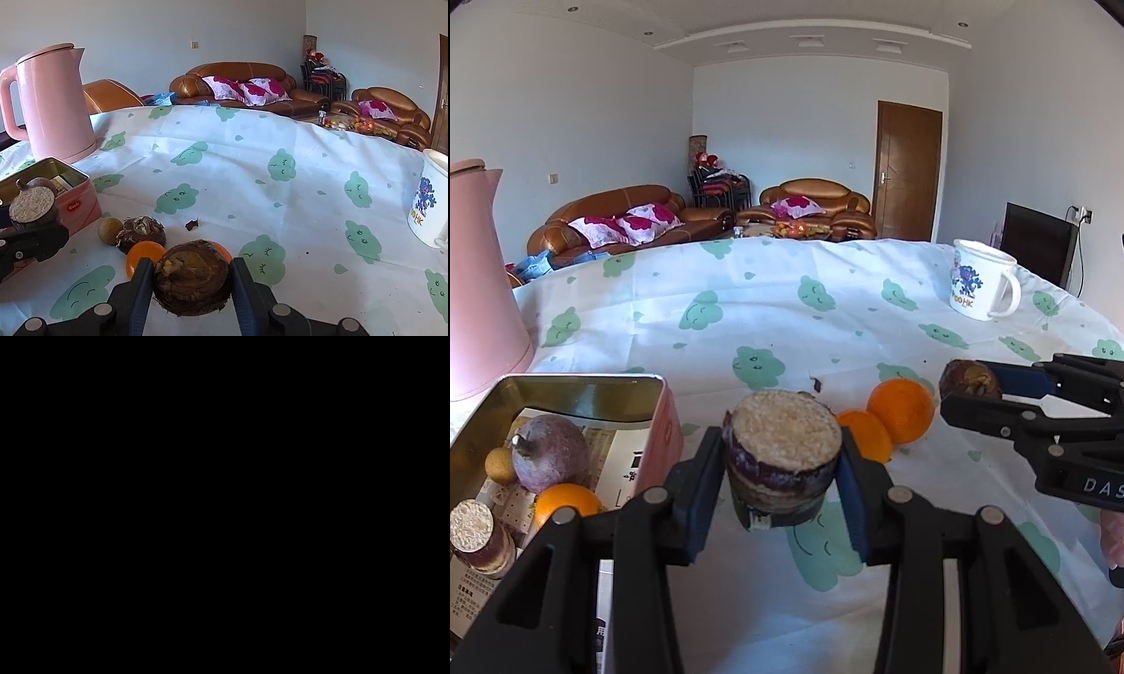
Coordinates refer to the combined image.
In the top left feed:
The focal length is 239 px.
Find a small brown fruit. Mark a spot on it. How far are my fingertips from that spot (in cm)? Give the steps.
Where the fingertips would meet: at (191, 268), depth ≈ 12.9 cm
Small brown fruit: at (109, 231), depth ≈ 21.4 cm
Ahead = object depth - fingertip depth = 21.4 - 12.9 = 8.5 cm
Right of the fingertips ≈ -7.7 cm
Down from the fingertips ≈ -0.9 cm
Distance = sqrt(ahead^2 + right^2 + down^2) = sqrt(8.5^2 + (-7.7)^2 + (-0.9)^2) = 11.5 cm
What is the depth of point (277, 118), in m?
0.36
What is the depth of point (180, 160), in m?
0.38
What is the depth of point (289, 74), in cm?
349.6
